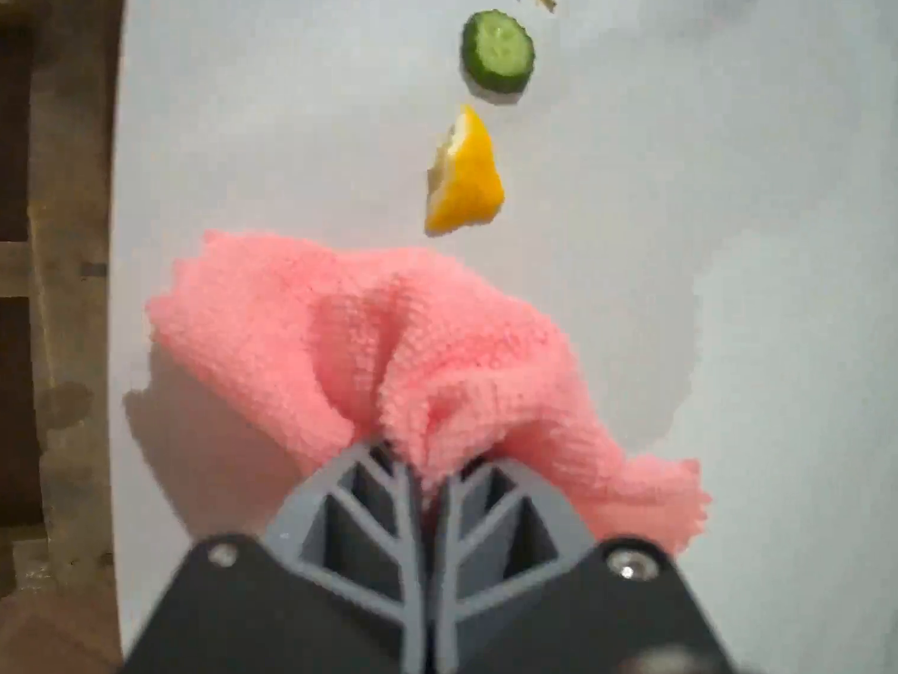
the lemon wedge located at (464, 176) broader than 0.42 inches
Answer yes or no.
Yes.

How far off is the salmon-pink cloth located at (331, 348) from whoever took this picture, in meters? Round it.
0.12 meters.

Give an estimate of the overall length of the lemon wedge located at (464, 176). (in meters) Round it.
0.04 meters.

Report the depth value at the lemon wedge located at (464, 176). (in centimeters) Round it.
18 centimeters.

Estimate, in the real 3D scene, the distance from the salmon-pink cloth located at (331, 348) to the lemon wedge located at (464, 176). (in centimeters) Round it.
8 centimeters.

